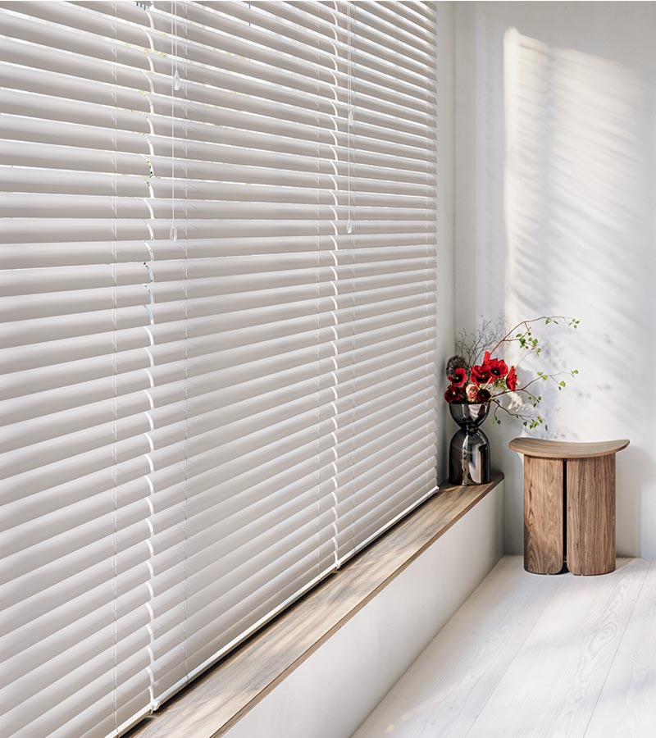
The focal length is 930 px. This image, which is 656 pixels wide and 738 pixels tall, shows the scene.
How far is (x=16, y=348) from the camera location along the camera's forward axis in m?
1.35

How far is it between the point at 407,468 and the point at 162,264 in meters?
1.64

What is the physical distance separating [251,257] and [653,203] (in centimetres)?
216

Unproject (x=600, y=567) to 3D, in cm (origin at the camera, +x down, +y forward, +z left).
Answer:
(75, 351, -103)

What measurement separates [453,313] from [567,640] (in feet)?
4.70

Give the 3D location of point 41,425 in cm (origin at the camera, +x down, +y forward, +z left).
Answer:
(9, 140, 43)

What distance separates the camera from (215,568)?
191 cm

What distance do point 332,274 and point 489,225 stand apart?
1517 millimetres

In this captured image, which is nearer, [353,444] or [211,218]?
[211,218]

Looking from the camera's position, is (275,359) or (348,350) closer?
(275,359)

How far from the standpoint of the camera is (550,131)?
3.68 m

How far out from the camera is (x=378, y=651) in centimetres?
251

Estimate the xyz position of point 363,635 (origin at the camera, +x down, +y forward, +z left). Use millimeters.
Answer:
(692, 2412, -92)

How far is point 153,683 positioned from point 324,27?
5.33 ft

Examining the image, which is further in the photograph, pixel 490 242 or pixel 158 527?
pixel 490 242

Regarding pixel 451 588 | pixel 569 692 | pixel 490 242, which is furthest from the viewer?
pixel 490 242

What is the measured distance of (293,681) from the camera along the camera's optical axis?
6.59ft

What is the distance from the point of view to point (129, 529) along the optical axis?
1.62 m

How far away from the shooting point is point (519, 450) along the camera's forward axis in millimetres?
3566

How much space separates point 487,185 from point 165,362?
2.39 m

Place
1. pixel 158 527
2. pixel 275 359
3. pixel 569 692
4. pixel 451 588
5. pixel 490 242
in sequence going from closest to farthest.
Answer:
pixel 158 527
pixel 275 359
pixel 569 692
pixel 451 588
pixel 490 242

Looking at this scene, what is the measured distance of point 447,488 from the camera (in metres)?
3.56

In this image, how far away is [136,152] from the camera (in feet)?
5.22
